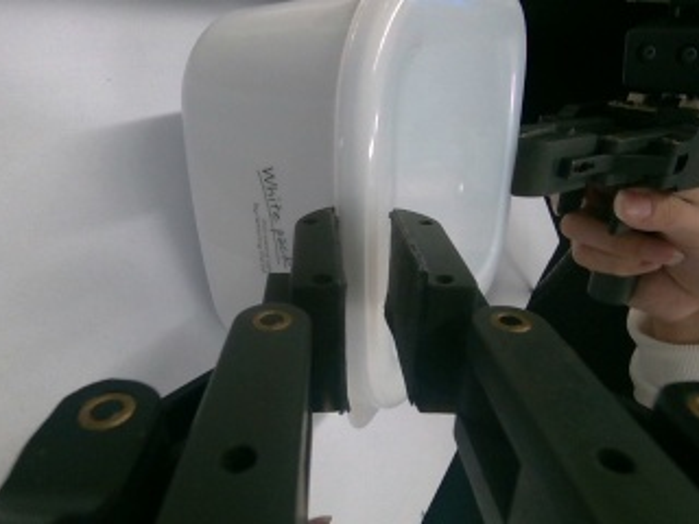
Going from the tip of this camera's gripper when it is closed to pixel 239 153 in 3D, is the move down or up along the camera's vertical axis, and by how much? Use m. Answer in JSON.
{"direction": "up", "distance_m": 0.026}

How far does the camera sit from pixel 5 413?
10.5cm

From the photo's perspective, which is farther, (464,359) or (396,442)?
(396,442)

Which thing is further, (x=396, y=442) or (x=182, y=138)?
(x=396, y=442)

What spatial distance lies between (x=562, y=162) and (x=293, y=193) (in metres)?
0.133

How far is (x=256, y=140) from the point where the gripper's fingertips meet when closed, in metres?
0.041

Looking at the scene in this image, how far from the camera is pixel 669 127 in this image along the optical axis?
223 millimetres

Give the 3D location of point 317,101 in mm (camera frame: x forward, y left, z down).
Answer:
(109, 7, -37)

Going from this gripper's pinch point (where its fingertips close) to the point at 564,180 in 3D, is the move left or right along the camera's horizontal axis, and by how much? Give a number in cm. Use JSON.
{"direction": "right", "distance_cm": 9.1}

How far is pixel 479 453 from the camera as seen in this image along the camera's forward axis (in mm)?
72

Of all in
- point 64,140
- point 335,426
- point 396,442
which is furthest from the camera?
point 396,442

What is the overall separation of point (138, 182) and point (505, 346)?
12.3 centimetres

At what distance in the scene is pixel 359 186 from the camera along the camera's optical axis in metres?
0.104

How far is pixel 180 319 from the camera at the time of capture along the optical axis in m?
0.147

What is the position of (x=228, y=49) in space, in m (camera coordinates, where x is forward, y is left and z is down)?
(0.129, 0.034, -0.059)

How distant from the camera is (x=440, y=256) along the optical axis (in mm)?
89

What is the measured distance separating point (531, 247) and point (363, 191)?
0.390 m

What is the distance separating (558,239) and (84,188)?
51.0 centimetres

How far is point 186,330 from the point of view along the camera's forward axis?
0.485ft

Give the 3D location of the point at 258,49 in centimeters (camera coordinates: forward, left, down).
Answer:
(12.1, 2.3, -5.5)

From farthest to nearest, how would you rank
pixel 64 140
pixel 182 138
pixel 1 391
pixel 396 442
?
pixel 396 442 > pixel 182 138 > pixel 64 140 > pixel 1 391

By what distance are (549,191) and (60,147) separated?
181mm

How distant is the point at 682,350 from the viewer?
312 mm

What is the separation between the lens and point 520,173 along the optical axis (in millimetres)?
200

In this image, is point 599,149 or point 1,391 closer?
point 1,391

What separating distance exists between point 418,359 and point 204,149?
0.096 meters

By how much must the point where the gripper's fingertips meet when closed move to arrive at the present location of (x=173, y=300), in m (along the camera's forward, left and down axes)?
(0.039, 0.056, 0.017)
